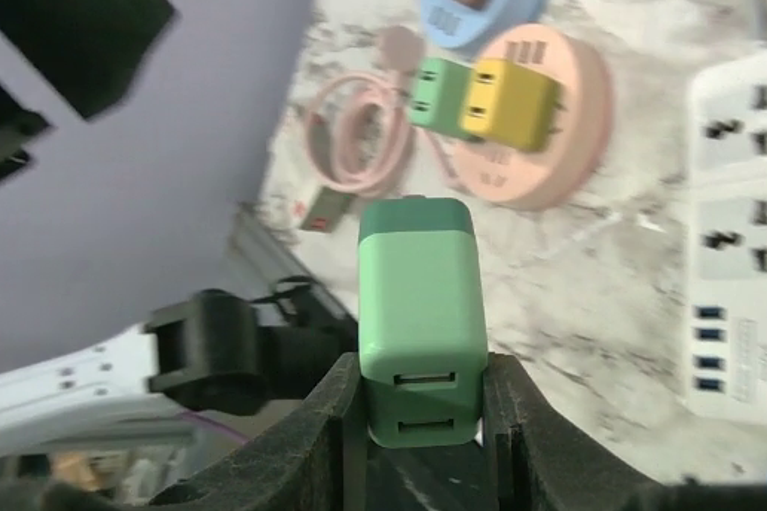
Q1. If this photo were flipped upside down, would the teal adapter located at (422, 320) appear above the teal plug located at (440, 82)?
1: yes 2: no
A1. 1

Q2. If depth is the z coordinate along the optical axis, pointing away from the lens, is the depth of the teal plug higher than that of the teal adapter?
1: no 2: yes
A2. 2

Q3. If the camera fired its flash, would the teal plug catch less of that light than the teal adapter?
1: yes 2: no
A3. 1

